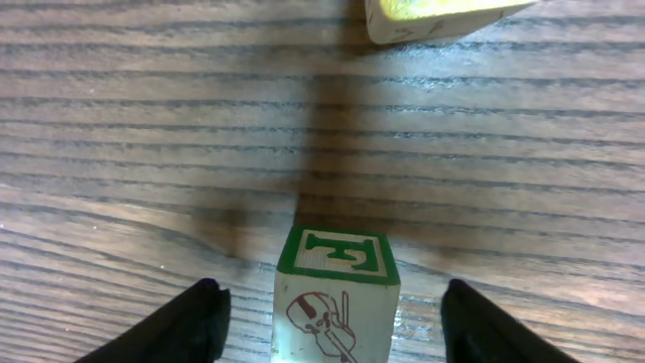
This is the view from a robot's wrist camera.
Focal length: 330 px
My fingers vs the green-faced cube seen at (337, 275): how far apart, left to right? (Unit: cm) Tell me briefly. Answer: Roughly 0.4 cm right for the green-faced cube seen at (337, 275).
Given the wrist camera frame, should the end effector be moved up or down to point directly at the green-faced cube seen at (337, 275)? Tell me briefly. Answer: Up in the wrist-cam view.
